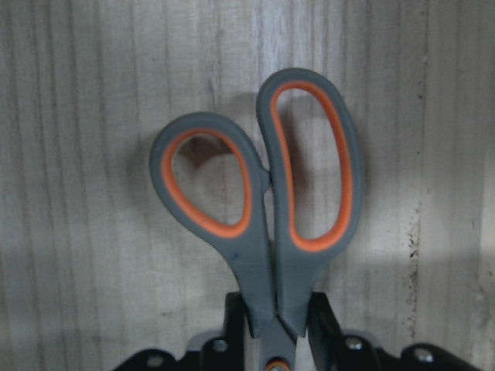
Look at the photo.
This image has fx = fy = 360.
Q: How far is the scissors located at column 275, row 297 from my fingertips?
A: Something like 2.0 centimetres.
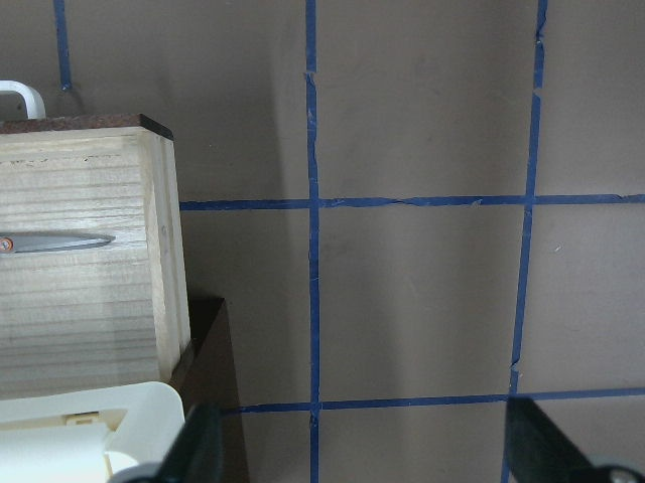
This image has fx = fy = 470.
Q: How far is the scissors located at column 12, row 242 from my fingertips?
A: Something like 34.6 centimetres.
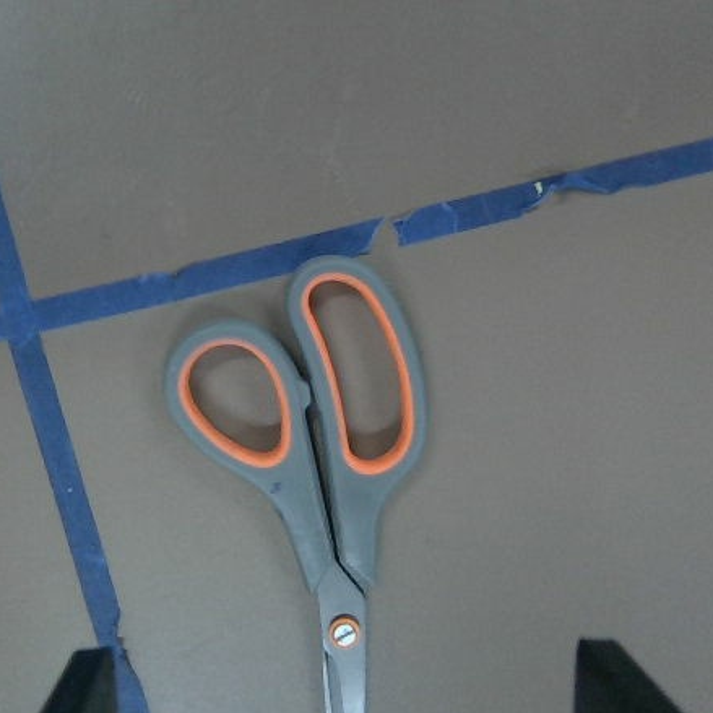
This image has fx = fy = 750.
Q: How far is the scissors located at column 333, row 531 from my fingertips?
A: Something like 9.1 centimetres.
